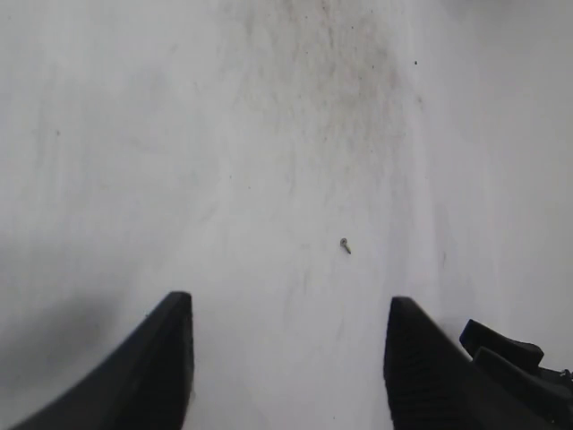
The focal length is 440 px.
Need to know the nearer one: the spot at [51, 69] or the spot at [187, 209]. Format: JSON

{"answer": "spot at [51, 69]"}

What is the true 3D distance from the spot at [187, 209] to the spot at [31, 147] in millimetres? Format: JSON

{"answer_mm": 69}

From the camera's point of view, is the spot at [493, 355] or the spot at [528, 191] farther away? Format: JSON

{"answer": "spot at [528, 191]"}

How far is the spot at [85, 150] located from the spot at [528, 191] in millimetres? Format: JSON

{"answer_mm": 572}

